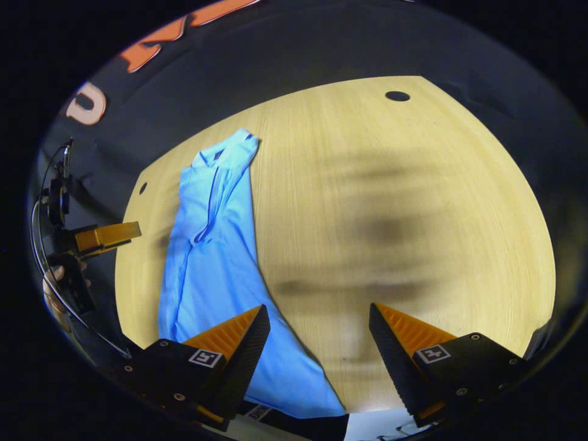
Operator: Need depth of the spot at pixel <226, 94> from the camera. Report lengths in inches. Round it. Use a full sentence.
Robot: From the viewpoint of this photo, the spot at pixel <226, 94> is 16 inches away.
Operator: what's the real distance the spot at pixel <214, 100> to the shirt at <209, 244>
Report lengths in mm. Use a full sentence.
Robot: In the real scene, the spot at pixel <214, 100> and the shirt at <209, 244> are separated by 444 millimetres, point to point.
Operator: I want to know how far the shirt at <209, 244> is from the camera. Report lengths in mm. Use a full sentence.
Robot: Looking through the camera, the shirt at <209, 244> is about 299 millimetres away.
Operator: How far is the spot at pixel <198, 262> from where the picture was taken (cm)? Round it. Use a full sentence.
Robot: The estimated depth of the spot at pixel <198, 262> from the camera is 29 centimetres.
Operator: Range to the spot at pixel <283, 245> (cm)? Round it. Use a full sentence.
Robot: In camera coordinates, the spot at pixel <283, 245> has a depth of 25 centimetres.
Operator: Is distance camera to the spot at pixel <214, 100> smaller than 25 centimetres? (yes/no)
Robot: No.
